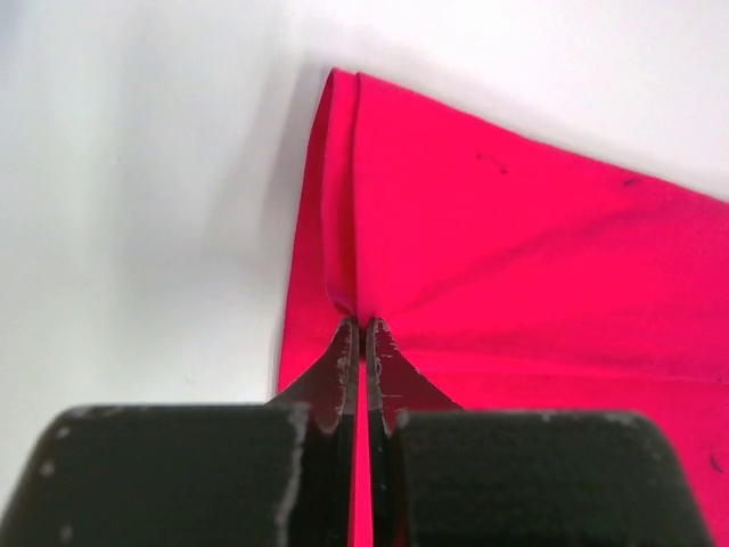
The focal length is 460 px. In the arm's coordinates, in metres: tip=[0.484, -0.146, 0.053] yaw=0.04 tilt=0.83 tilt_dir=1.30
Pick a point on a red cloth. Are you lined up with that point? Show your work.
Red cloth: pixel (540, 276)
Spot straight below the gripper: (341, 311)
Offset right in the image ≈ 0.096 m
Offset up in the image ≈ 0.008 m
Image right, in the arm's axes = (cos(yaw), sin(yaw)) = (cos(0.04), sin(0.04)) = (0.999, 0.040)
Image up, in the arm's axes = (-sin(yaw), cos(yaw)) = (-0.040, 0.999)
Move = offset right × image right + offset up × image up = 0.096 × (0.999, 0.040) + 0.008 × (-0.040, 0.999) = (0.096, 0.012) m
Goal = tip + move = (0.484, -0.146) + (0.096, 0.012) = (0.580, -0.134) m
Length of the move = √(0.096² + 0.012²) = 0.097 m
Lined up (within 0.02 m)? 0.097 ≥ 0.02, so no
